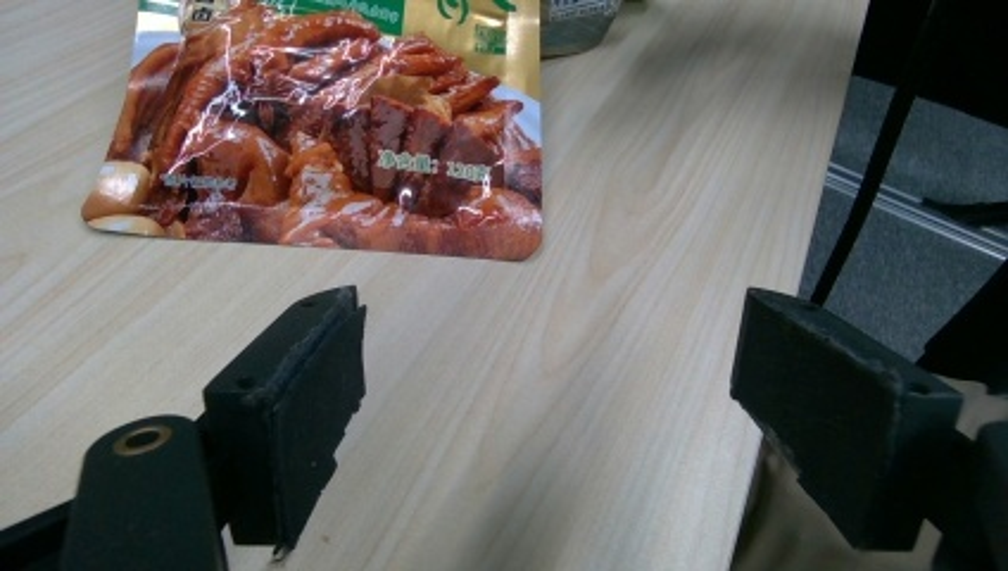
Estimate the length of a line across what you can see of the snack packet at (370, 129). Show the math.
Real span ≈ 15.7 cm
Endpoints: (117, 129), (538, 129)
Span in pixels = 538 − 117 = 421 px
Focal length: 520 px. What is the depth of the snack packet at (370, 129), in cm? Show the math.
Depth = focal length × real span / span in pixels = 520 × 15.7 / 421 = 19.4 cm
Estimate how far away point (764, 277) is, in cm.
19.6
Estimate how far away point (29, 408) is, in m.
0.14
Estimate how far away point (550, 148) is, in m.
0.22
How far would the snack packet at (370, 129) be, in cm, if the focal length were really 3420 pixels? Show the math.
Depth = focal length × real span / span in pixels = 3420 × 15.7 / 421 = 127.5 cm
